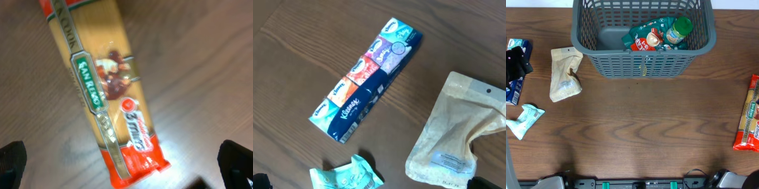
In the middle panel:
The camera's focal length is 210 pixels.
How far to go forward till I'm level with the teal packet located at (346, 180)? Close to 0.214 meters.
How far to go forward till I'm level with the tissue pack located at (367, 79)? Close to 0.301 meters.
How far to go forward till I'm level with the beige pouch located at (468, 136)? Close to 0.227 meters.
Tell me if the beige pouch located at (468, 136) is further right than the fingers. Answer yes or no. yes
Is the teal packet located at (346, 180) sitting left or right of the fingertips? Left for the teal packet located at (346, 180).
